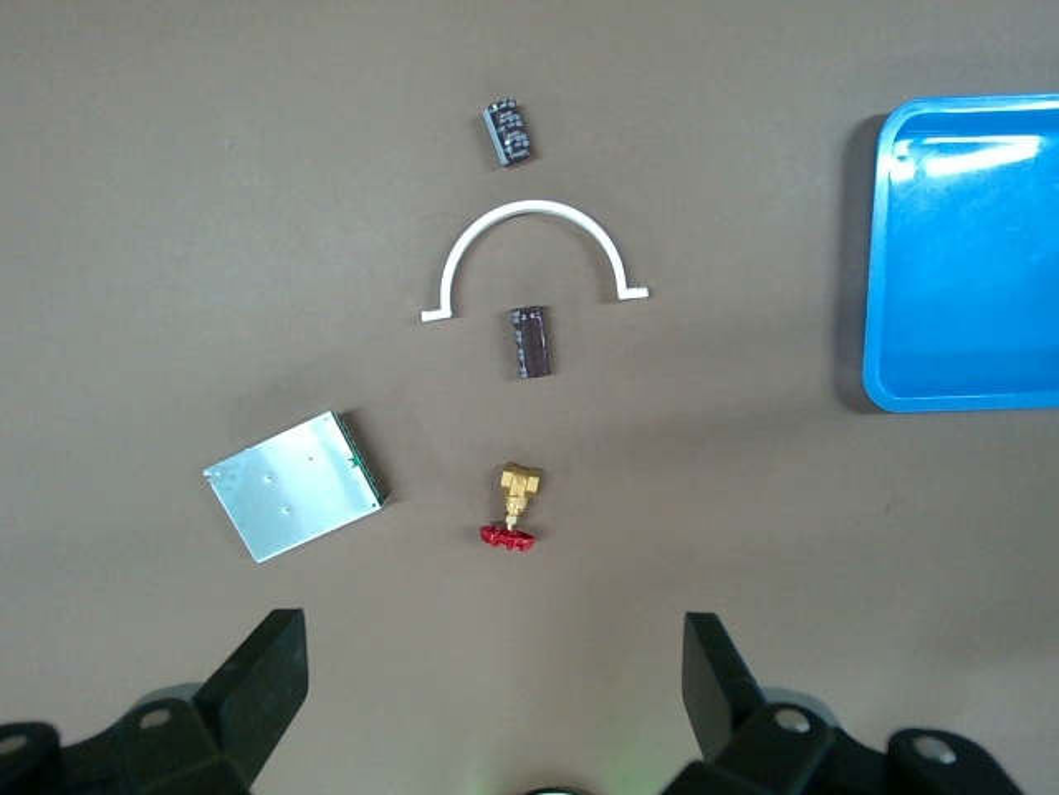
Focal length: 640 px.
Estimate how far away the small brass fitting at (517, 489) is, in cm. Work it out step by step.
Actual size ≈ 5.9 cm
Edge pixels: (509, 529), (523, 468)
Apparent size = √((523 − 509)² + (529 − 468)²) = 63 px
Distance = focal length × actual size / apparent size = 640 × 5.9 / 63 = 59.9 cm
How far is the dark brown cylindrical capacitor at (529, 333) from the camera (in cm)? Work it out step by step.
Actual size ≈ 6.1 cm
Edge pixels: (527, 307), (534, 376)
Apparent size = √((534 − 527)² + (376 − 307)²) = 69 px
Distance = focal length × actual size / apparent size = 640 × 6.1 / 69 = 56.6 cm
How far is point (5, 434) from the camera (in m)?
0.594
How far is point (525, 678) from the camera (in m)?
0.649
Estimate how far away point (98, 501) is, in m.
0.608
